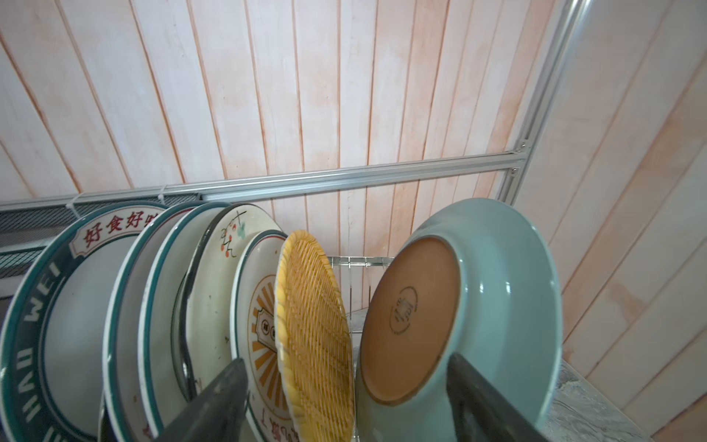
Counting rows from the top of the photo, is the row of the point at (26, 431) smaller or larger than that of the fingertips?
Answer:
larger
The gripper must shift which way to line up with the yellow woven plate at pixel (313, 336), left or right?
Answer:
left
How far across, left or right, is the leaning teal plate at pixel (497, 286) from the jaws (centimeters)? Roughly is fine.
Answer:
right by 9 cm
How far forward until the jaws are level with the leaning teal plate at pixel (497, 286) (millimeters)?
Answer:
57 mm
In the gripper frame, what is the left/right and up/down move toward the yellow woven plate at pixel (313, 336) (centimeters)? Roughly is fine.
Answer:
left by 3 cm / down by 10 cm
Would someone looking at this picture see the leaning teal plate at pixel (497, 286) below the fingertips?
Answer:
no
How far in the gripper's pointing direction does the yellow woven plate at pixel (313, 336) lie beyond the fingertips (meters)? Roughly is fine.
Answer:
0.10 m
